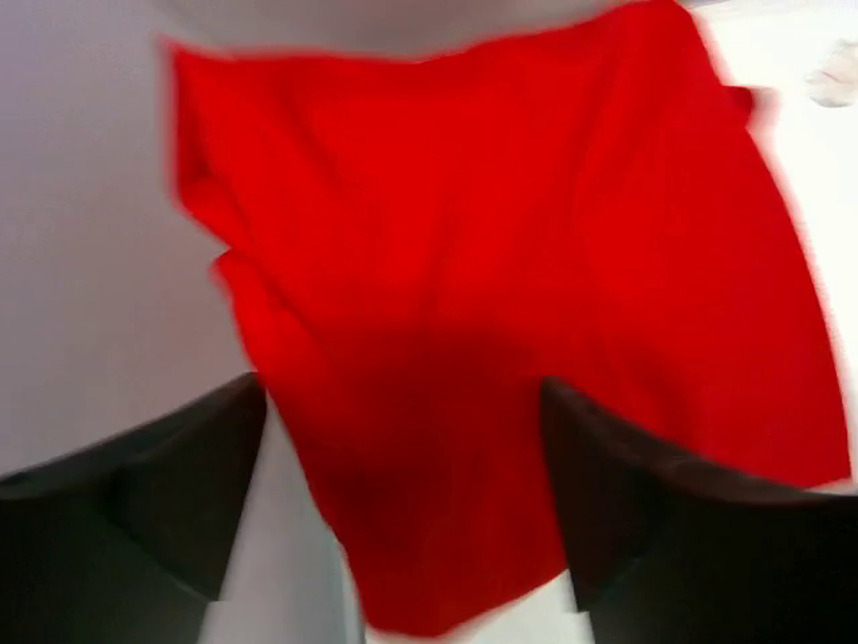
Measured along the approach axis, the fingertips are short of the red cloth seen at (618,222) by 8 cm.
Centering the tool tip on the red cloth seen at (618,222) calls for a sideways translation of 8 cm to the right.
